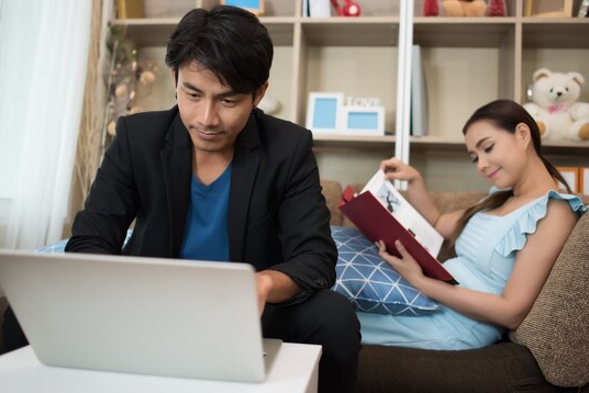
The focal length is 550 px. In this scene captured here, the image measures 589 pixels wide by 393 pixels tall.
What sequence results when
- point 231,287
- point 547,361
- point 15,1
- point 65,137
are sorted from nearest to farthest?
1. point 231,287
2. point 547,361
3. point 15,1
4. point 65,137

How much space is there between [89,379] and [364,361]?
75cm

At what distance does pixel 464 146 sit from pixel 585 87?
0.67 metres

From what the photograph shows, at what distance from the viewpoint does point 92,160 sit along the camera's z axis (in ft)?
7.44

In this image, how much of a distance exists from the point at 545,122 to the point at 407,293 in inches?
48.6

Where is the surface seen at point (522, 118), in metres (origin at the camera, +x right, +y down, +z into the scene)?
(0.64, -0.22, 1.55)

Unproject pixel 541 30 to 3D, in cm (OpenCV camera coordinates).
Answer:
(102, -69, 228)

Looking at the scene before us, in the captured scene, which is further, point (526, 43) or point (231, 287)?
point (526, 43)

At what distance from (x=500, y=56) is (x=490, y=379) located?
174 centimetres

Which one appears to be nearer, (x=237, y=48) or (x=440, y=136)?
(x=237, y=48)

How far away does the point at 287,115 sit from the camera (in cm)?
265

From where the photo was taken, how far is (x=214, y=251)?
1132 millimetres

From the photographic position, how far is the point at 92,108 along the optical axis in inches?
89.7

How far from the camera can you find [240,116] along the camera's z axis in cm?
101

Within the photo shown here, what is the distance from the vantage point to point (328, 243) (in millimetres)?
1023

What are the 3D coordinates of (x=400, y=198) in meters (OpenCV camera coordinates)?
(0.33, 0.00, 1.70)

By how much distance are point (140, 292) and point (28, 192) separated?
1418 millimetres

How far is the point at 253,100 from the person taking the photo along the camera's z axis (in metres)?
1.05

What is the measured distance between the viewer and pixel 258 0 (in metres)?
2.46

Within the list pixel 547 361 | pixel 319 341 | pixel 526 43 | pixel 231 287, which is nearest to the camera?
pixel 231 287

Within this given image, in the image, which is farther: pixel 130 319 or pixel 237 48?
pixel 237 48

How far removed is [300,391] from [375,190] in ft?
3.59

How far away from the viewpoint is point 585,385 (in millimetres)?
1153
